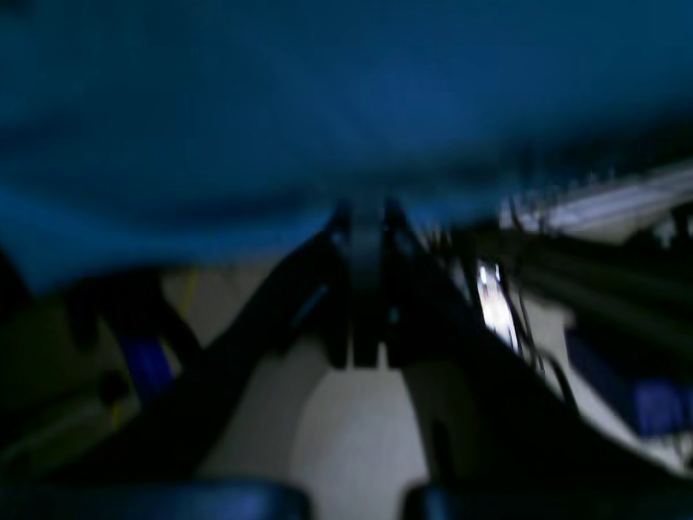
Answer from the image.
### More than 46 centimetres between the camera and the surface at (9,174)?
no

### More than 7.8 centimetres between the camera and the surface at (71,53)?
yes

### More than 10 centimetres between the camera and the surface at (354,113)?
yes

### More than 9.1 centimetres between the camera and the surface at (619,58)?
yes

### More than 30 centimetres between the camera and the surface at (24,170)?
no

